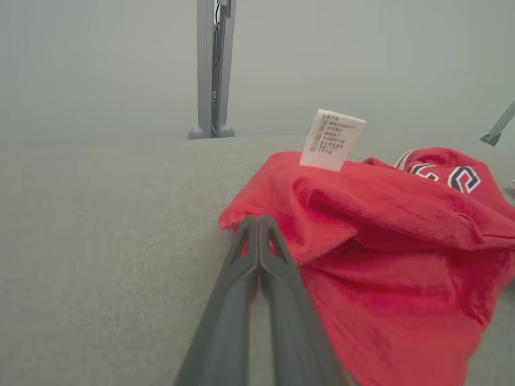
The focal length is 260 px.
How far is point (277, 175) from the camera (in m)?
0.137
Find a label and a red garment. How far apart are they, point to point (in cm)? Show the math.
Label: pixel (337, 127), depth ≈ 14.0 cm
Red garment: pixel (411, 248), depth ≈ 18.5 cm
Offset across the image ≈ 9.8 cm
Depth offset = 18.5 - 14.0 = 4.5 cm
Straight-line distance = √(offset across the image² + depth offset²) = √(9.8² + 4.5²) = 10.8 cm
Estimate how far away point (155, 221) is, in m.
0.232
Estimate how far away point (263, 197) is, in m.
0.138
